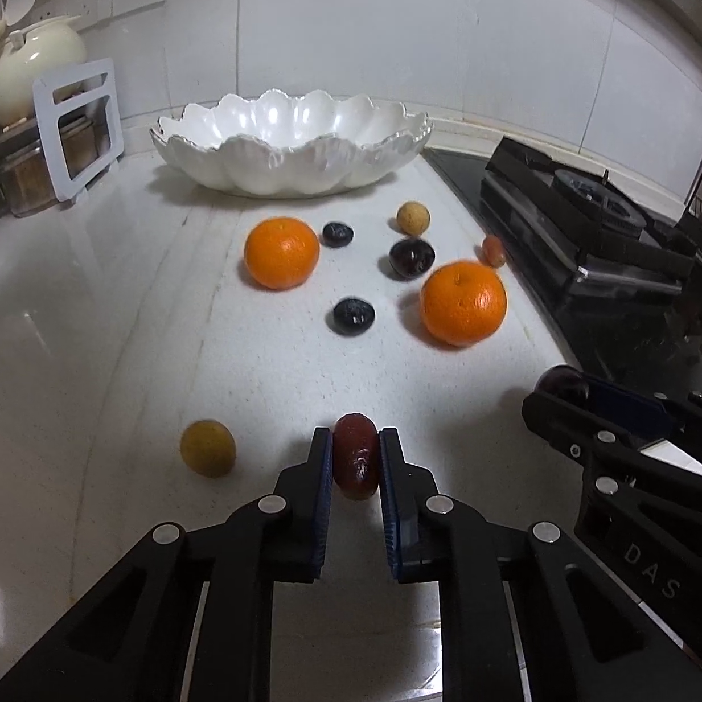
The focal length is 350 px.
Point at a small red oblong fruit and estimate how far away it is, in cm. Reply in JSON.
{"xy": [356, 463], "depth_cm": 11.2}
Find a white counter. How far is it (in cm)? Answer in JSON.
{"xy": [74, 332], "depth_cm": 16.9}
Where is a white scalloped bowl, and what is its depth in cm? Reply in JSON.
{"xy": [291, 173], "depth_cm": 23.5}
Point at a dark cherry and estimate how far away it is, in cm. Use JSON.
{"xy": [411, 258], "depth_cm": 20.7}
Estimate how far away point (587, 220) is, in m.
0.22
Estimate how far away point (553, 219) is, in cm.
25.7
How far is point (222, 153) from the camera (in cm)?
21.0
